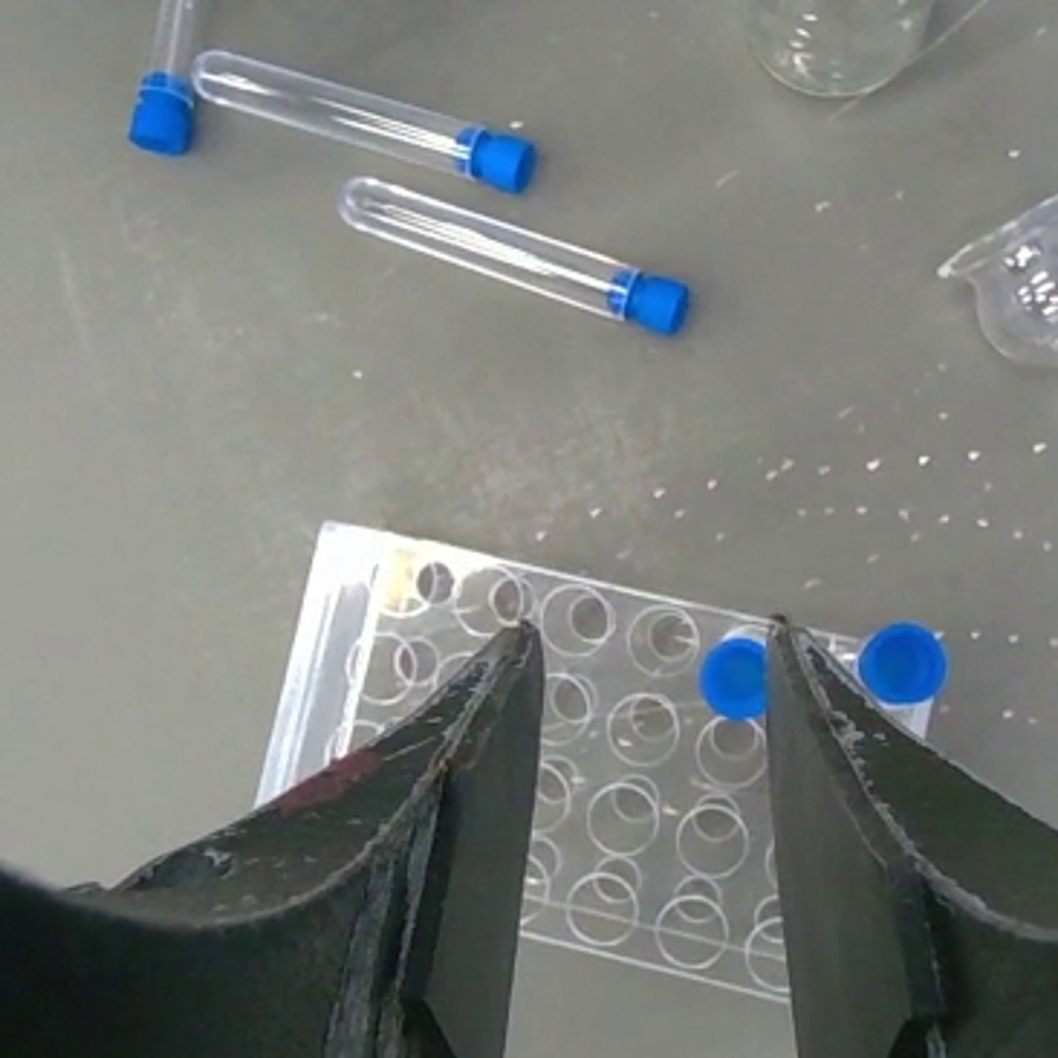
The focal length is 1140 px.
Q1. Which way does the blue cap at (903, 654) travel if it's shoved inward, toward the photo's middle, left or right?
A1. left

Q2. Starting from the centre of the picture, which direction leads away from the blue cap at (903, 654), right or left?
A2. left

